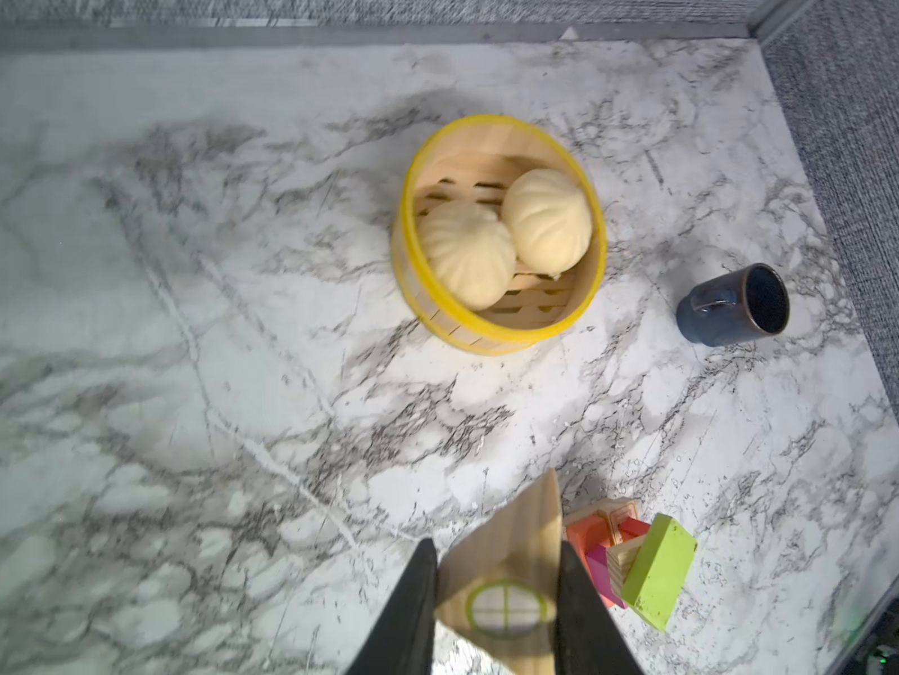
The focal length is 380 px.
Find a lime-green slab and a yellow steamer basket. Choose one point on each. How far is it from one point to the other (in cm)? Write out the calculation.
Lime-green slab: at (654, 580), depth ≈ 24.5 cm
Yellow steamer basket: at (482, 151), depth ≈ 30.7 cm
Gap in the image plane ≈ 31.2 cm
Depth gap = 30.7 - 24.5 = 6.2 cm
Distance = √(gap in the image plane² + depth gap²) = √(31.2² + 6.2²) = 31.8 cm
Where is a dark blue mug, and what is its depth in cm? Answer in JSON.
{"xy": [733, 307], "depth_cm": 34.1}
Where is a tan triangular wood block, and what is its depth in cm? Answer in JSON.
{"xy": [497, 586], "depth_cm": 8.1}
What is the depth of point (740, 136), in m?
0.498
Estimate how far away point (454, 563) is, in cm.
8.9
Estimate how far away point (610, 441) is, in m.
0.353
